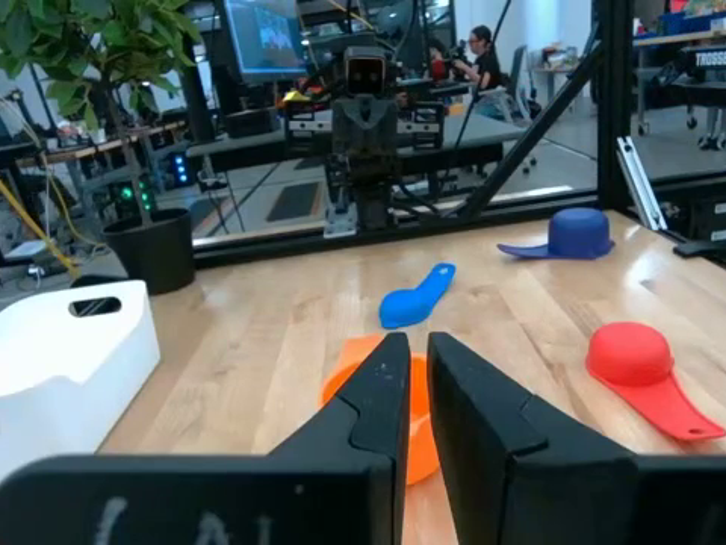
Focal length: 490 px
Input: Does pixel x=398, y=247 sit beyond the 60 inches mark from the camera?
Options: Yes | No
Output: No
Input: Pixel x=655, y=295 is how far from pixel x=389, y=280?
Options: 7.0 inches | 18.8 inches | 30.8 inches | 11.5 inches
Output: 11.5 inches
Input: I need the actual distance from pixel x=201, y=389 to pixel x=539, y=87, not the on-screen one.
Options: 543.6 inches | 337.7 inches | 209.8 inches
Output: 209.8 inches
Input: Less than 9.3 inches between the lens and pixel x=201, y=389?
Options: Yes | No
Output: No
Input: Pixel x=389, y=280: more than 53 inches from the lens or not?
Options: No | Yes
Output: No
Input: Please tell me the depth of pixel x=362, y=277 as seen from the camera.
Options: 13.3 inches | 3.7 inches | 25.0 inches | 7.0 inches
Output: 25.0 inches
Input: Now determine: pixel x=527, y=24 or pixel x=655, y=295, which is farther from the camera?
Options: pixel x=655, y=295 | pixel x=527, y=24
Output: pixel x=527, y=24
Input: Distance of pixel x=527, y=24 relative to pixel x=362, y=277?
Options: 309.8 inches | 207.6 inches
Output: 207.6 inches
